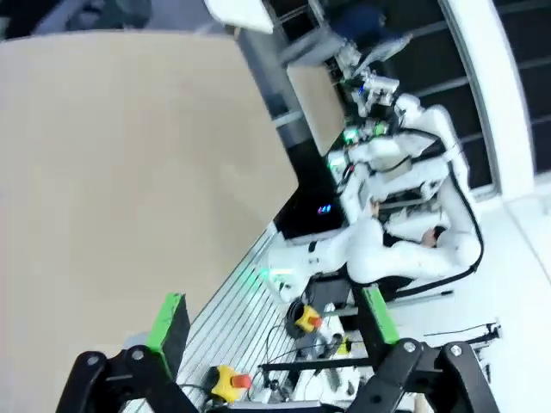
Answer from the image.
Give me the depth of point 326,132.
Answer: 6.9 ft
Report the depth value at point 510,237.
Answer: 10.3 ft
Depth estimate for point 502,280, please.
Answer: 8.9 ft
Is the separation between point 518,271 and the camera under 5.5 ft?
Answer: no
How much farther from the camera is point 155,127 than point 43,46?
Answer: 0.7 ft
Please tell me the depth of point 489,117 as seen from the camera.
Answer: 11.6 ft
